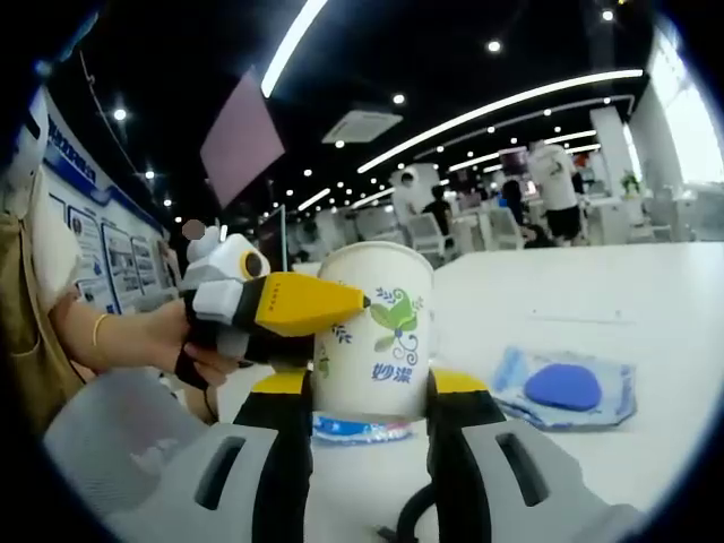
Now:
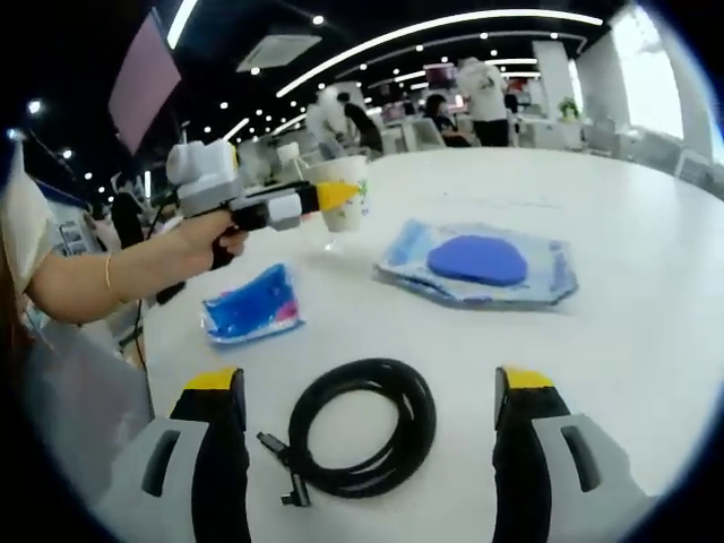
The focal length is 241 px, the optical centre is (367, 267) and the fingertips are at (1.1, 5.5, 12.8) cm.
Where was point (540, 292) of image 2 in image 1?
[608, 416]
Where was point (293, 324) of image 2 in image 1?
[403, 434]
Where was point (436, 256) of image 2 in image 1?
[531, 384]
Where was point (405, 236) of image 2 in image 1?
[506, 364]
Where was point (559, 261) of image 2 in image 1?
[626, 386]
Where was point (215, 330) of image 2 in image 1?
[319, 425]
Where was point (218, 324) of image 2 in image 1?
[322, 420]
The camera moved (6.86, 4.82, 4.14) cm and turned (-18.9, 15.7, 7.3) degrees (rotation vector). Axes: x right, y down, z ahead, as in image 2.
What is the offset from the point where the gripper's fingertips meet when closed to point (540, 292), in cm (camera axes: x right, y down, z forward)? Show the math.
In image 1: (608, 416)
Lens distortion: too large to triangulate
Estimated depth ≈ 17.3 cm
Right of the camera ≈ 15.4 cm
Down from the camera ≈ 2.3 cm
From the fingertips = (right, down, depth) - fingertips = (15.4, 2.3, 17.3) - (1.1, 5.5, 12.8) = (14.3, -3.2, 4.5) cm
Would closing now pinch that exact spot? no
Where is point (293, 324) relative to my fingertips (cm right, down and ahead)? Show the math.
In image 1: (403, 434)
Lens distortion: too large to triangulate
Estimated depth ≈ 24.3 cm
Right of the camera ≈ -7.8 cm
Down from the camera ≈ 6.1 cm
From the fingertips = (right, down, depth) - fingertips = (-7.8, 6.1, 24.3) - (1.1, 5.5, 12.8) = (-8.9, 0.6, 11.5) cm
Would closing now pinch that exact spot? no
